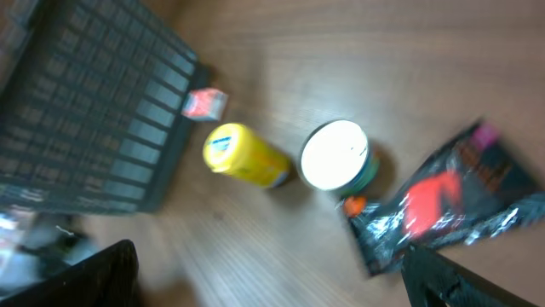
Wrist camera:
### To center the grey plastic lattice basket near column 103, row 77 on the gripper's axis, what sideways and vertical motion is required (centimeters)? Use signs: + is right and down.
(-25, 0)

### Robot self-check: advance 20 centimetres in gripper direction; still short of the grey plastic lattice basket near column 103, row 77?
yes

